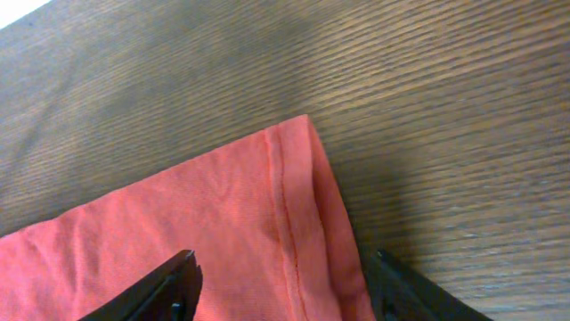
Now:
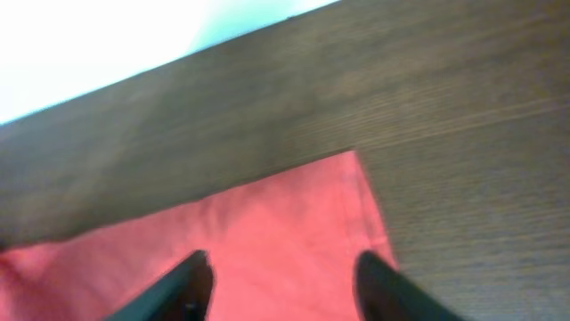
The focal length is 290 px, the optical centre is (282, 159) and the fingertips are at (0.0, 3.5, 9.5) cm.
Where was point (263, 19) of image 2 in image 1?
out of view
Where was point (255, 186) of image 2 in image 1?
[140, 188]
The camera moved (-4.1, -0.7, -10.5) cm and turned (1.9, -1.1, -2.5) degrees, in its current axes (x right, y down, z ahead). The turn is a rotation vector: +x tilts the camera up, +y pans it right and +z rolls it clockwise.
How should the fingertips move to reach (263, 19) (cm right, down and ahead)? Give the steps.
Same point in image 1: out of view, so can't triangulate
Depth: about 27.5 cm
Right of the camera = (x - centre x) * depth / focal length = (263 - 282) * 27.5 / 290 = -1.8 cm
Down from the camera = (y - centre y) * depth / focal length = (19 - 159) * 27.5 / 290 = -13.3 cm
From the fingertips = (right, down, depth) - fingertips = (-1.8, -13.3, 27.5) - (0.0, 3.5, 9.5) = (-1.8, -16.8, 18.0) cm
Between the fingers? no
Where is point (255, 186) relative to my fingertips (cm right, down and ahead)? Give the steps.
Same point in image 1: (140, 188)
Lens distortion: small
Without the rotation = (140, 188) rotated by (-1.9, 1.1, 2.5) degrees = (145, 191)
Disparity in x = 145 - 255 = -110 px
Pixels from centre = 145 - 282 = -137 px
Depth = (focal length * move right - pixels from centre * move ahead) / disparity = (290 * (-4.1) - (-137) * (-10.5)) / (-110) = (-1189 - 1438.5) / (-110) = -2627.5 / (-110) = 23.9 cm
Right of the camera = (x - centre x) * depth / focal length = (255 - 282) * 23.9 / 290 = -2.2 cm
Down from the camera = (y - centre y) * depth / focal length = (186 - 159) * 23.9 / 290 = 2.2 cm
From the fingertips = (right, down, depth) - fingertips = (-2.2, 2.2, 23.9) - (0.0, 3.5, 9.5) = (-2.2, -1.3, 14.4) cm
Between the fingers? no
